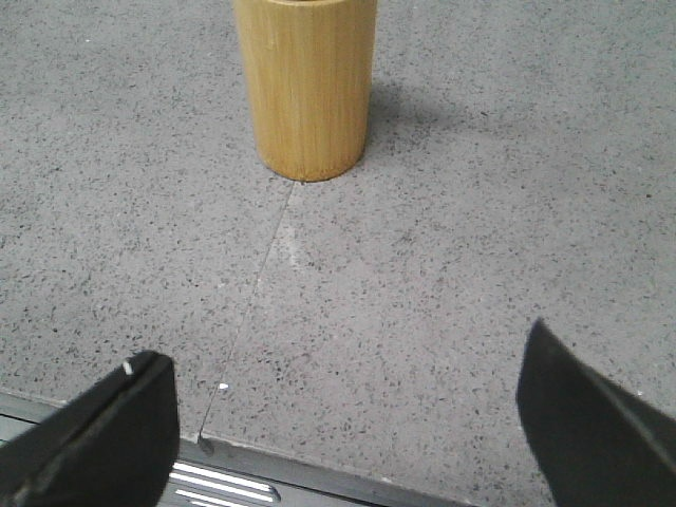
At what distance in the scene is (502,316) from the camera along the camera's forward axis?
0.303 meters

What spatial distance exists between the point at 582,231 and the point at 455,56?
191 millimetres

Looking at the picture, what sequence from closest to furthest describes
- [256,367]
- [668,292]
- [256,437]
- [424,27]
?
[256,437] < [256,367] < [668,292] < [424,27]

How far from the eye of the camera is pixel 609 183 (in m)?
0.360

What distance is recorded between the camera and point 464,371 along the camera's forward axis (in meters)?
0.284

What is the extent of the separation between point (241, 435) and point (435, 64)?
1.070ft

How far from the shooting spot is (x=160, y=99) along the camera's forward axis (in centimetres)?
40.9

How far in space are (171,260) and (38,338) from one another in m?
0.083

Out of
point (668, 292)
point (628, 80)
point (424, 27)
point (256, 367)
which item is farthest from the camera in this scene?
point (424, 27)

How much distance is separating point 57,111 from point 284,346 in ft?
0.874

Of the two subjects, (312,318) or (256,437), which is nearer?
(256,437)

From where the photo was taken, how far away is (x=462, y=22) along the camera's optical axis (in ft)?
1.536

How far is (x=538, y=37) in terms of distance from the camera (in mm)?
456

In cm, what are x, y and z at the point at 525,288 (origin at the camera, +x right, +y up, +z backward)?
(11.4, -2.9, -31.3)

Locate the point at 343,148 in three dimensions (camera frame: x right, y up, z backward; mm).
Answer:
(6, 62, -345)

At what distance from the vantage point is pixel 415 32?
18.15 inches

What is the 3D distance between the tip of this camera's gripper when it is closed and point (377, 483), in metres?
0.164

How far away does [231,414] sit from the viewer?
0.890 feet

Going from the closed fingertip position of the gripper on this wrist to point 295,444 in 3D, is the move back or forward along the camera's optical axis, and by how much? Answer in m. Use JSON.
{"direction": "forward", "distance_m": 0.146}

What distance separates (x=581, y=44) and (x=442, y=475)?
14.89 inches

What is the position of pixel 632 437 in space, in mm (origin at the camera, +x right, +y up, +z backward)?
(43, -28, -75)

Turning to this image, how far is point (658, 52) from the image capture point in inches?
17.46

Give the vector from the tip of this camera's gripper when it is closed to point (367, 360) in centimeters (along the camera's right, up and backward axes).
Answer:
(1.5, -3.4, -17.1)

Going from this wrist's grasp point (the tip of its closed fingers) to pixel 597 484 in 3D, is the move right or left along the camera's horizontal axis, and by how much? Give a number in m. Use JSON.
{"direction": "right", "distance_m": 0.040}

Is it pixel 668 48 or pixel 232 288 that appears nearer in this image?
pixel 232 288

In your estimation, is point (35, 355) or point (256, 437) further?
point (35, 355)

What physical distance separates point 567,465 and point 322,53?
23.6 cm
